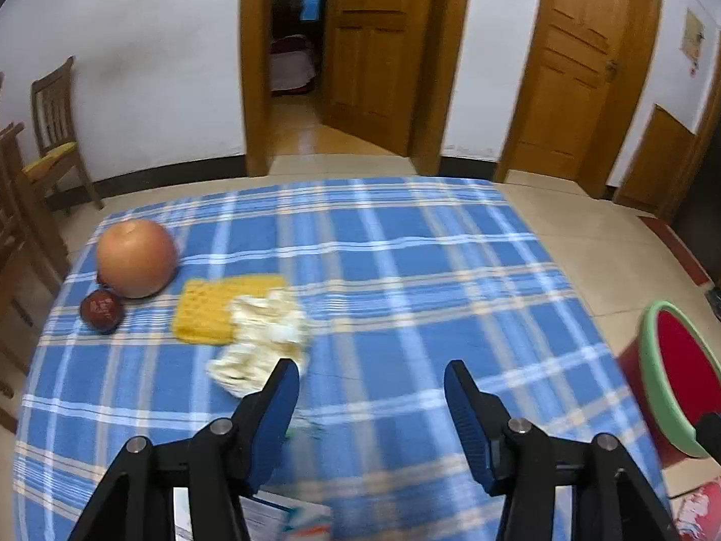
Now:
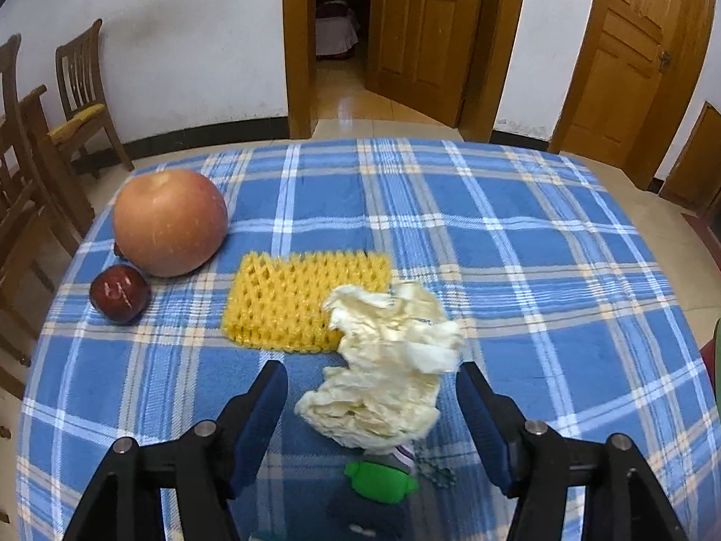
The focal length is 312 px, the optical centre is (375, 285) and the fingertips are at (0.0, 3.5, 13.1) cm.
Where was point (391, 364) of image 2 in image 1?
[263, 341]
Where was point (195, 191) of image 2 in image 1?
[153, 236]
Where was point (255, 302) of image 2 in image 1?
[194, 312]
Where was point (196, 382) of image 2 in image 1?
[155, 368]
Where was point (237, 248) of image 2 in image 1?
[184, 276]
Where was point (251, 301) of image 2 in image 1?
[190, 311]
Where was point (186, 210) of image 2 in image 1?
[147, 250]
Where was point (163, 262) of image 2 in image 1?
[132, 288]
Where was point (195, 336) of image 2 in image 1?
[155, 338]
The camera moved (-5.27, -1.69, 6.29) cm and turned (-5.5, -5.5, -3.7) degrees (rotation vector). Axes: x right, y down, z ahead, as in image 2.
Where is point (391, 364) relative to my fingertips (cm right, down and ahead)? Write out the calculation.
Match in image 1: (263, 341)
Lens distortion: too large to triangulate
Depth ≈ 10.5 cm
Right of the camera = (x − centre x) × depth ÷ focal length = (391 − 375) × 10.5 ÷ 312 = 0.5 cm
Down from the camera = (y − centre y) × depth ÷ focal length = (364 − 285) × 10.5 ÷ 312 = 2.7 cm
From the fingertips = (right, down, depth) − fingertips = (0.5, 2.7, 10.5) − (0.0, 3.5, 13.1) = (0.5, -0.8, -2.6) cm
Would closing now pinch that exact spot? maybe
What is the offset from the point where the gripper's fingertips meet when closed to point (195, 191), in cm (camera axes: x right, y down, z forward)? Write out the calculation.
Match in image 1: (153, 236)
Lens distortion: too large to triangulate
Depth ≈ 15.1 cm
Right of the camera ≈ -10.3 cm
Down from the camera ≈ -5.3 cm
From the fingertips = (right, down, depth) − fingertips = (-10.3, -5.3, 15.1) − (0.0, 3.5, 13.1) = (-10.3, -8.8, 2.0) cm
Would closing now pinch that exact spot? no
